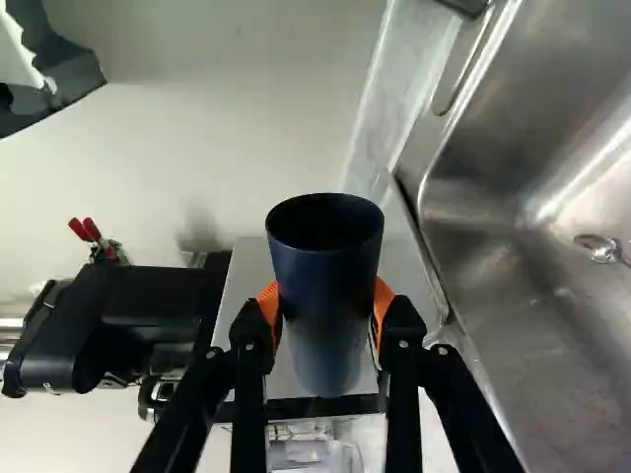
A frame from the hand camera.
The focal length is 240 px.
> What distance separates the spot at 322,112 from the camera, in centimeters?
43.7 centimeters
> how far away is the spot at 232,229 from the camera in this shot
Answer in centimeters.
64.6 centimeters
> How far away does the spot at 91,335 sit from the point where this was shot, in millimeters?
408 millimeters
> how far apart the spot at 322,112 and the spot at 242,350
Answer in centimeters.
43.8 centimeters
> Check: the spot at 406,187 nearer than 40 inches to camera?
yes
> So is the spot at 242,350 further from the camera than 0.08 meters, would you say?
yes
